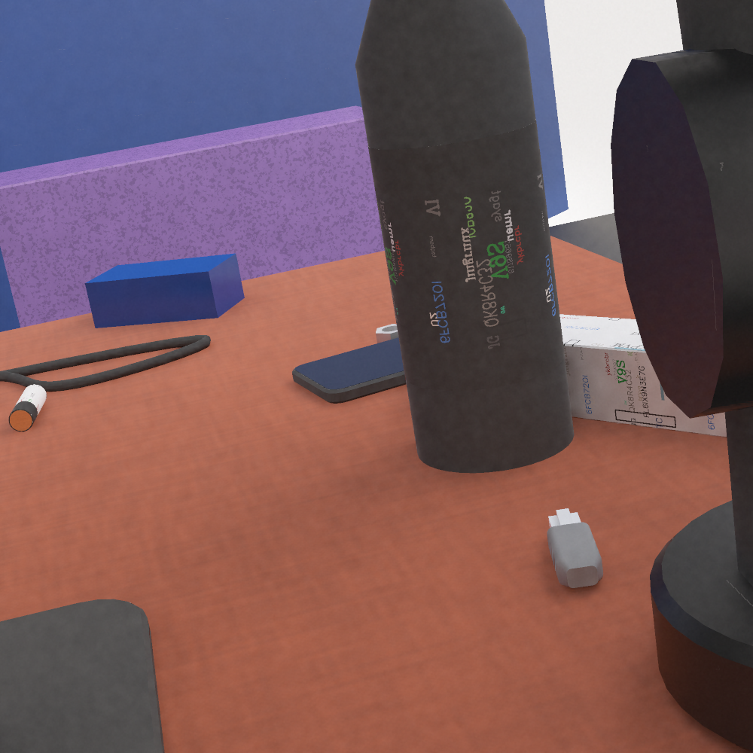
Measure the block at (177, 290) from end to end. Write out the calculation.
True size ≈ 11.5 cm
Endpoints: (89, 299), (241, 284)
Size in the image = √((241 − 89)² + (299 − 284)²) = 153 px
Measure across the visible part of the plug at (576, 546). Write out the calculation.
True size ≈ 1.7 cm
Endpoints: (550, 554), (594, 541)
Size in the image = √((594 − 550)² + (554 − 541)²) = 46 px
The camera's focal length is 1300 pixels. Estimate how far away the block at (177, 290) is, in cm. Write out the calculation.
Depth = focal length × true size / size in the image = 1300 × 11.5 / 153 = 97.7 cm
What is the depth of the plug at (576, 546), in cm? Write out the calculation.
Depth = focal length × true size / size in the image = 1300 × 1.7 / 46 = 48.0 cm
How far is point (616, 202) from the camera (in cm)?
39.7
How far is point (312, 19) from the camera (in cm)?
448.1
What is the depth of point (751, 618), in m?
0.366
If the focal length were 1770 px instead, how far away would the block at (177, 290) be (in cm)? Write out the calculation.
Depth = focal length × true size / size in the image = 1770 × 11.5 / 153 = 133.0 cm
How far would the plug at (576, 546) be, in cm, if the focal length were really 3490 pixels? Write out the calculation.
Depth = focal length × true size / size in the image = 3490 × 1.7 / 46 = 129.0 cm
